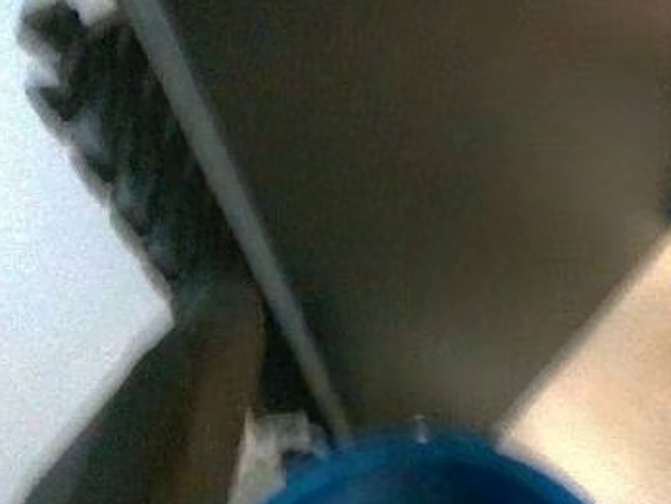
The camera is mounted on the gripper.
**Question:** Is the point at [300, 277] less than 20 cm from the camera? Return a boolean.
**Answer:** false

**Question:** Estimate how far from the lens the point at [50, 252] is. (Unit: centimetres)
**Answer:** 53.9 cm

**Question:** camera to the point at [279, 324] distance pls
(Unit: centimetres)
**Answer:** 50.5 cm

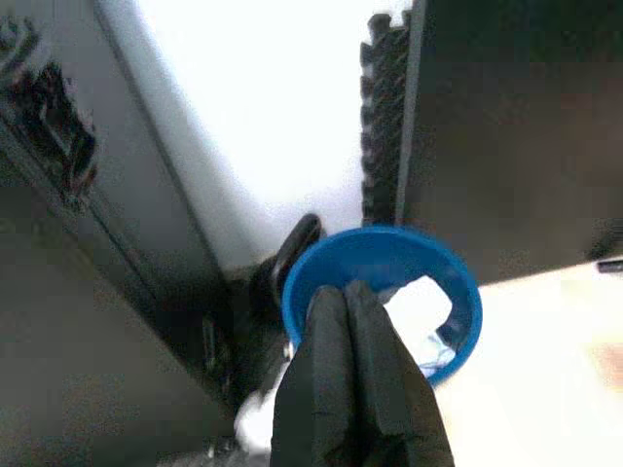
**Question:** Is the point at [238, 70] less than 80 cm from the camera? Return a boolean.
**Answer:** true

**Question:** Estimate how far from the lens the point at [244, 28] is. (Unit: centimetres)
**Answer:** 59.1 cm

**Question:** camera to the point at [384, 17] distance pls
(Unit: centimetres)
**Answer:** 60.3 cm

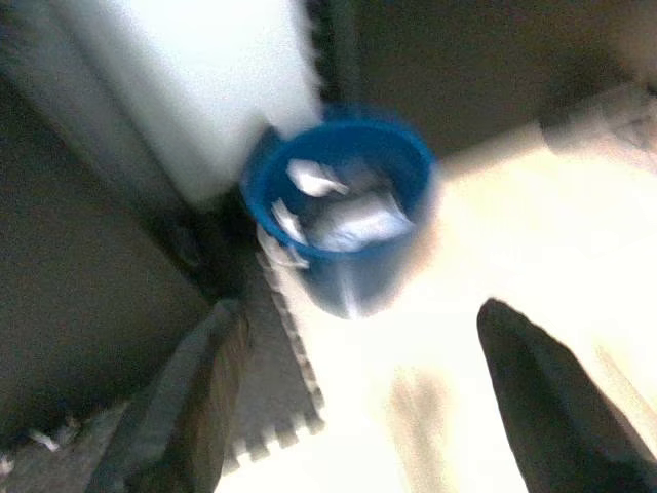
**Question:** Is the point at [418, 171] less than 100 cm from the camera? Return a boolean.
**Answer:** true

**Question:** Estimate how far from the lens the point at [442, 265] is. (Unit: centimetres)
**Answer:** 93.7 cm

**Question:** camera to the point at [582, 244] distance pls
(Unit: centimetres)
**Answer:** 93.5 cm

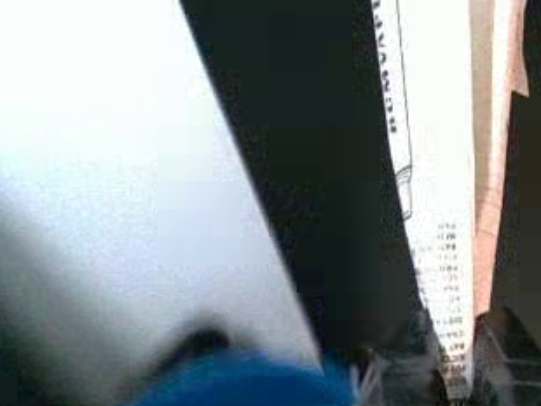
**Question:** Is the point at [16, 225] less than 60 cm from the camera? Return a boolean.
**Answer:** false

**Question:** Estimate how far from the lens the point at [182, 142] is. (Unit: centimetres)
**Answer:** 77.5 cm

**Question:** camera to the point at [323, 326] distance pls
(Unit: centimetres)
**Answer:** 71.6 cm

